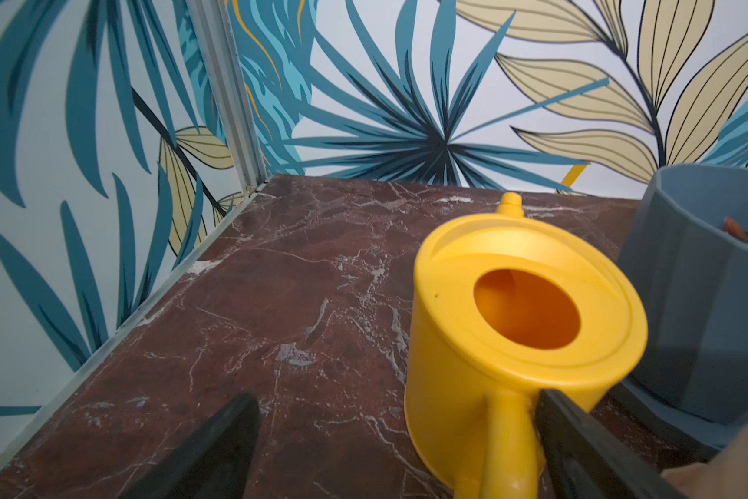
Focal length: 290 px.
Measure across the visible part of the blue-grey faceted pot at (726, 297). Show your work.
Physical size: about 16.5 cm
Opposite edges: (716, 166), (716, 423)
Size in pixels = 423 - 166 = 257 px
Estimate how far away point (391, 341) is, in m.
0.24
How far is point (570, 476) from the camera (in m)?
0.08
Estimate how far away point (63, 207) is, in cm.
24.4
